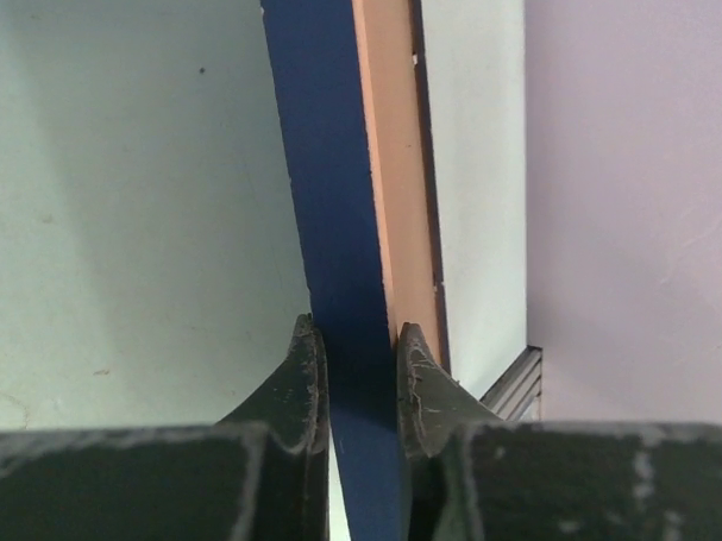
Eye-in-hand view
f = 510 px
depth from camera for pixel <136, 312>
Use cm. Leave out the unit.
25.7

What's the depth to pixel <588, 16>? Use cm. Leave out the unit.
59.8

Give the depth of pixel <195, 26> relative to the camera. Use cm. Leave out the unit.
26.2

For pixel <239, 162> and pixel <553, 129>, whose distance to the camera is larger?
pixel <553, 129>

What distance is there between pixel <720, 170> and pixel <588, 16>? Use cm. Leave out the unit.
23.9

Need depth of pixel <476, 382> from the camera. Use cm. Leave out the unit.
60.2

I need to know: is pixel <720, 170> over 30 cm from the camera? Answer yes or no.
Yes.

